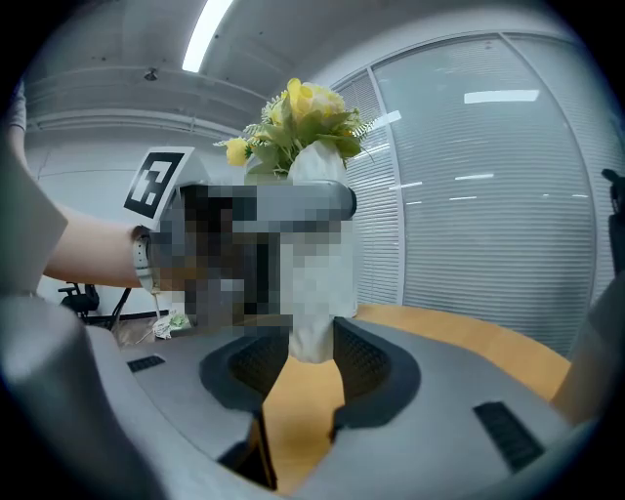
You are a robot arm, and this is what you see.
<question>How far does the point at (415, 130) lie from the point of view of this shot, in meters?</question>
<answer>Close to 0.570m.</answer>
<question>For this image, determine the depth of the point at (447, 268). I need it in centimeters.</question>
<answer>The depth is 53.0cm.</answer>
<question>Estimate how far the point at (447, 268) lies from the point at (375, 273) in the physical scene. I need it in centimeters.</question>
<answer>About 37.1cm apart.</answer>
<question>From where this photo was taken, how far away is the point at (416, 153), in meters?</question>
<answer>Roughly 0.591m.</answer>
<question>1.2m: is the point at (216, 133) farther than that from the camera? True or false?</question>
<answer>true</answer>
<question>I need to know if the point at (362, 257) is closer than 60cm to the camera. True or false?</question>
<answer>false</answer>
